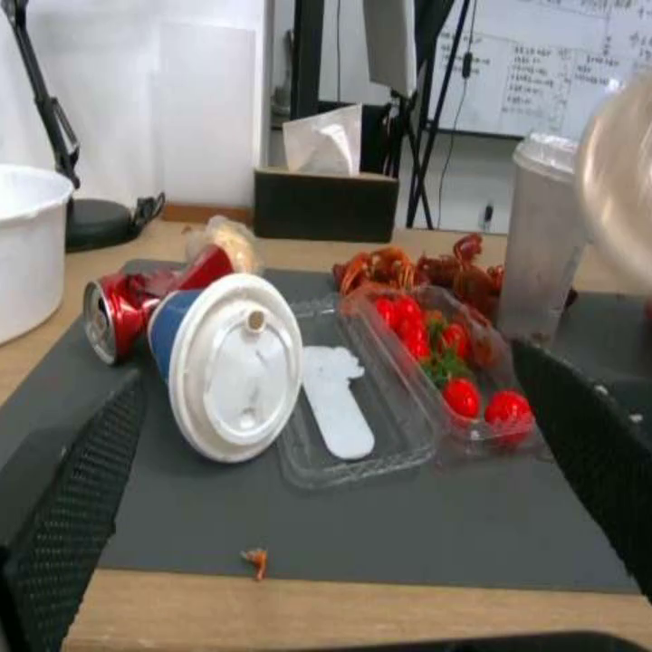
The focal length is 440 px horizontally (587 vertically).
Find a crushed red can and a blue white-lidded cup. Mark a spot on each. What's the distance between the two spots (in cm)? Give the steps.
Crushed red can: pixel (127, 302), depth ≈ 35.7 cm
Blue white-lidded cup: pixel (222, 362), depth ≈ 26.0 cm
Difference across the image ≈ 9.6 cm
Depth difference = 35.7 − 26.0 = 9.7 cm
Straight-line distance = √(difference across the image² + depth difference²) = √(9.6² + 9.7²) = 13.6 cm
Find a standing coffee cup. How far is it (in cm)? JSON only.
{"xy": [544, 240], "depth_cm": 42.1}
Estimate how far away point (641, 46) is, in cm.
237.1
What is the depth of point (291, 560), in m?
0.232
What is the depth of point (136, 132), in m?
0.761
